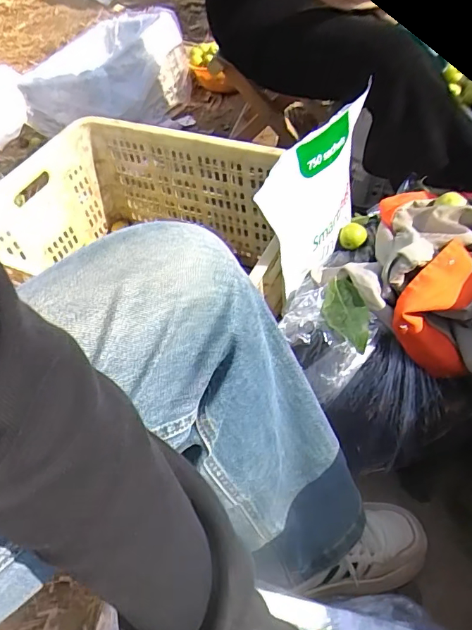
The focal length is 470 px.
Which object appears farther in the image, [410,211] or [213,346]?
[410,211]

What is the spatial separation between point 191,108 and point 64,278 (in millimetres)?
1274

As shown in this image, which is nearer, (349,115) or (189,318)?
(189,318)

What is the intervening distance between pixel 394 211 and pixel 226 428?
424mm

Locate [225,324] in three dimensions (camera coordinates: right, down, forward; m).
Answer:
(-0.007, 0.006, 0.317)

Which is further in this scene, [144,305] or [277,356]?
[277,356]

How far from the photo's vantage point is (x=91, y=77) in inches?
44.77

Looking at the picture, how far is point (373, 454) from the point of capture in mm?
567

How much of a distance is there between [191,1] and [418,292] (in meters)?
2.139

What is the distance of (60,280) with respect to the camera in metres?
0.300

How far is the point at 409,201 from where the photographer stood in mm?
648

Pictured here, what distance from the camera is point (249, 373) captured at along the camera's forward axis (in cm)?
36.2

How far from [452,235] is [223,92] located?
1.047 meters

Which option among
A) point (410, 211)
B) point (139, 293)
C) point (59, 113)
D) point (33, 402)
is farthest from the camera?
point (59, 113)

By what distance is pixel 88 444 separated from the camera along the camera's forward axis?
21.6 centimetres

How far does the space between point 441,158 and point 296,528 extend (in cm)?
56.2

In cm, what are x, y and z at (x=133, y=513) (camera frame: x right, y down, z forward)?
(-5.0, 9.7, 23.1)

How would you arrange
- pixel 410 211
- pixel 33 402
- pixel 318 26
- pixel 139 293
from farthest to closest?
1. pixel 318 26
2. pixel 410 211
3. pixel 139 293
4. pixel 33 402

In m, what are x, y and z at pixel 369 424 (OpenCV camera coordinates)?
(0.154, 0.126, 0.543)

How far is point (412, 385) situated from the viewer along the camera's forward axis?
547 millimetres

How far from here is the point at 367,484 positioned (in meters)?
0.620

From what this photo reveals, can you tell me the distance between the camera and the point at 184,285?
303mm

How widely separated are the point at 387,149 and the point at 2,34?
193.1cm
